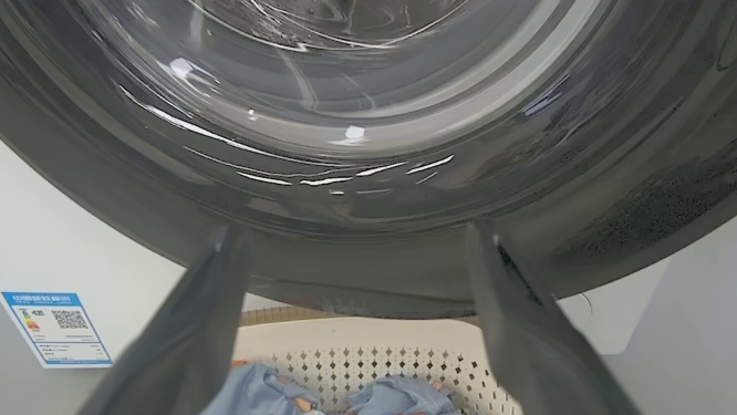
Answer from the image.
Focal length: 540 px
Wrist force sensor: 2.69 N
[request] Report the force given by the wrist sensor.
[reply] The wrist sensor reads 2.69 N.
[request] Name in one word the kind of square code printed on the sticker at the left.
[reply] QR
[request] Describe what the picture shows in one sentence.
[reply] Two dark gripper fingers reach toward a pale perforated basket holding blue cloth, beneath the round, shiny door of what looks like a washing machine.
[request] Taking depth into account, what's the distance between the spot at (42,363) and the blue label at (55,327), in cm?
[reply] The distance of the spot at (42,363) from the blue label at (55,327) is about 6.7 cm.
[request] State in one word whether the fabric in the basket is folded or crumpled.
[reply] Crumpled
